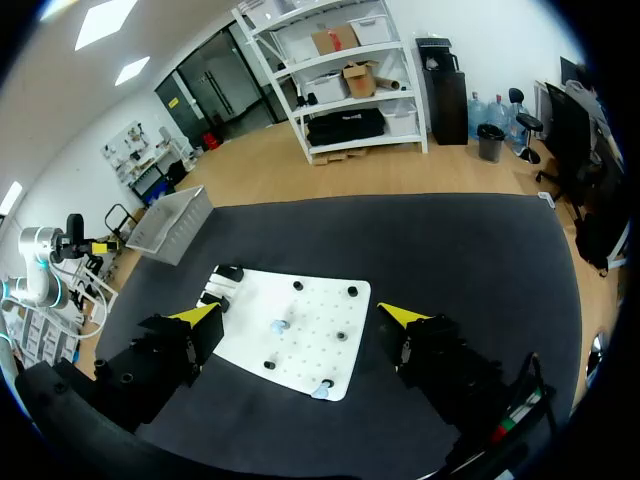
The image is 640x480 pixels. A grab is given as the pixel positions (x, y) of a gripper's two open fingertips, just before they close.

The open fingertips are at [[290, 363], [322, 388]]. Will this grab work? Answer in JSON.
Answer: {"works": false, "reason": "finger_hits_object"}

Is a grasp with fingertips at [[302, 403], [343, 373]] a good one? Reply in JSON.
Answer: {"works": true}

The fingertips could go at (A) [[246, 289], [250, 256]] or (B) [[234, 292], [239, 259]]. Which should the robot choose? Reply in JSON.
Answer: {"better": "B", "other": "slips"}

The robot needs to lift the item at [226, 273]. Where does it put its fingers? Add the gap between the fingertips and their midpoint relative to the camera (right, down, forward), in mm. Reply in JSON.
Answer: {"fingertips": [[225, 290], [236, 259]], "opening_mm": 67, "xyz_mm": [-137, 75, 365]}

